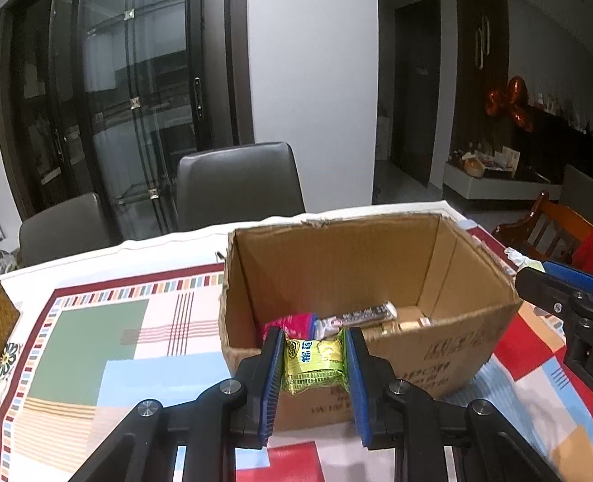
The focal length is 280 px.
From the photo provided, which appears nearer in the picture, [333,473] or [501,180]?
[333,473]

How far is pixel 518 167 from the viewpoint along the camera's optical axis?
208.7 cm

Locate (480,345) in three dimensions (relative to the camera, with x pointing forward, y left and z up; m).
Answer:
(0.180, -0.150, -0.083)

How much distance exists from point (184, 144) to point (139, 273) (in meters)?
1.009

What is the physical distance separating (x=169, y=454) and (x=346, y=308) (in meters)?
0.301

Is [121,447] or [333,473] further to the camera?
[333,473]

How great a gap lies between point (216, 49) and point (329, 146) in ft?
2.418

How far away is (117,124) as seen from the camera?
3.707 ft

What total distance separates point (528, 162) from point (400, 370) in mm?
3187

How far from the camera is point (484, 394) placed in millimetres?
229

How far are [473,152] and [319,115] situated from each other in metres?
1.603

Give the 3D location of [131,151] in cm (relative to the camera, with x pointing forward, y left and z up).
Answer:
(122.6, 86.8, 48.3)

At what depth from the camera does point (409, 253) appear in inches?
11.96

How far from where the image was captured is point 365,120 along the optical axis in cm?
123.7

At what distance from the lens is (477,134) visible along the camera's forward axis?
6.699ft

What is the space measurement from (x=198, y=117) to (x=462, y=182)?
2.019 meters

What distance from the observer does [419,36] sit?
2.162m

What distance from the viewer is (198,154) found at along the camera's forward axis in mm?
810

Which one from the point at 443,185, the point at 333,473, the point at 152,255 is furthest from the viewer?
the point at 443,185

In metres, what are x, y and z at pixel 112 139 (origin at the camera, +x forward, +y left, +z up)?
(1.164, 0.972, 0.555)

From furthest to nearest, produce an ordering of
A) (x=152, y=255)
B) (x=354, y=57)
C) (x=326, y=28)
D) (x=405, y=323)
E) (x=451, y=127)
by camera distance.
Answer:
(x=451, y=127) → (x=354, y=57) → (x=326, y=28) → (x=152, y=255) → (x=405, y=323)

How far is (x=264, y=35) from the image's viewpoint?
96.1 cm

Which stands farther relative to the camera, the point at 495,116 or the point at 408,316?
the point at 495,116
